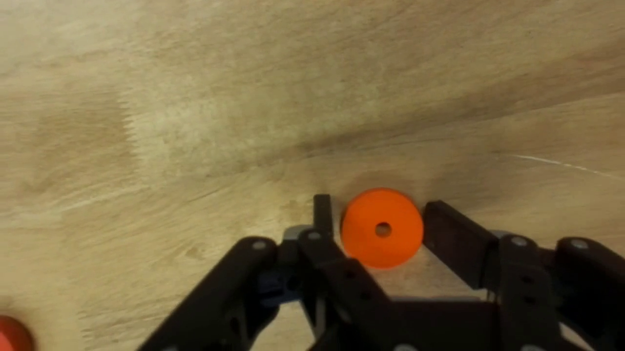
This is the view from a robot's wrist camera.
The wooden board at (196, 110) and the orange disc at (383, 222) sit about 0.103 m from each other.
The real width of the orange disc at (383, 222) is roughly 0.035 m.
